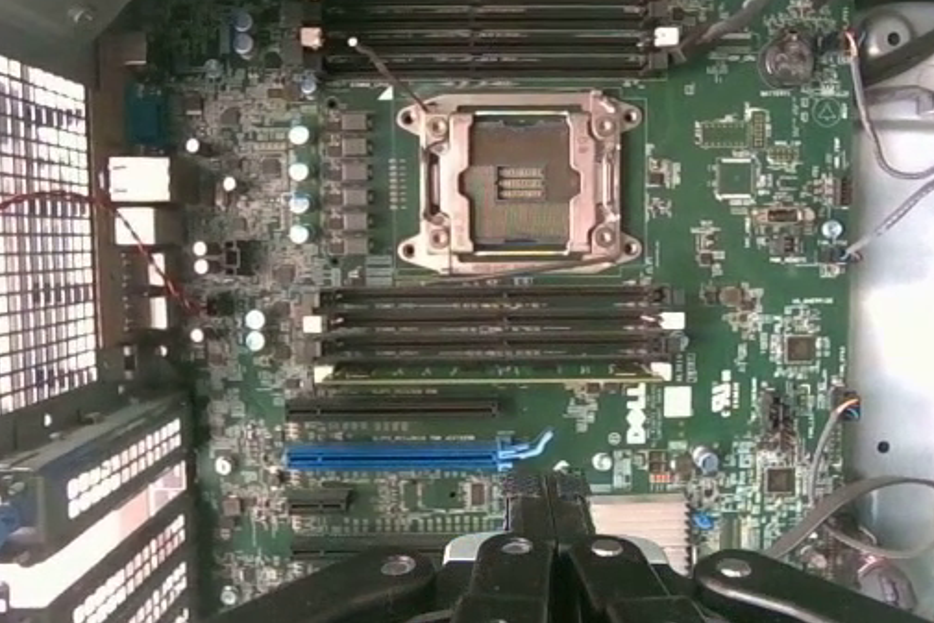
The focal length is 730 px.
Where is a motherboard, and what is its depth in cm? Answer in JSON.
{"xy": [505, 235], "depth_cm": 31.2}
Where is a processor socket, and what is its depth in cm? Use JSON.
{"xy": [518, 165], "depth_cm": 31.1}
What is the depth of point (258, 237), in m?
0.314
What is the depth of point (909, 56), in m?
0.328
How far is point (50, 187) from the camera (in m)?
0.251
